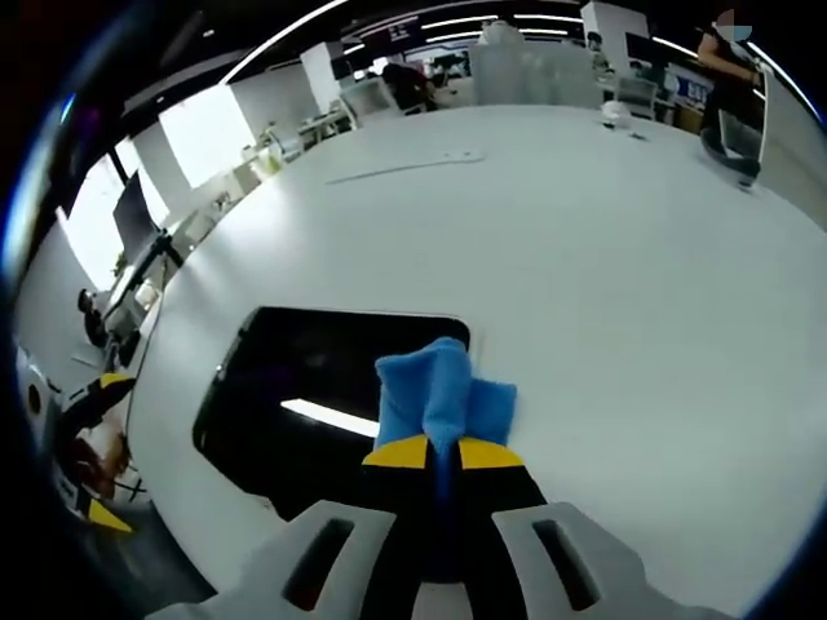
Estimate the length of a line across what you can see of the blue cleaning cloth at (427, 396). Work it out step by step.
Real size ≈ 6.6 cm
Edge pixels: (379, 396), (514, 398)
Size in pixels = √((514 - 379)² + (398 - 396)²) = 135 px
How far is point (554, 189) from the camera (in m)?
0.272
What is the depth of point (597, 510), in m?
0.091
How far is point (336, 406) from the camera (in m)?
0.158
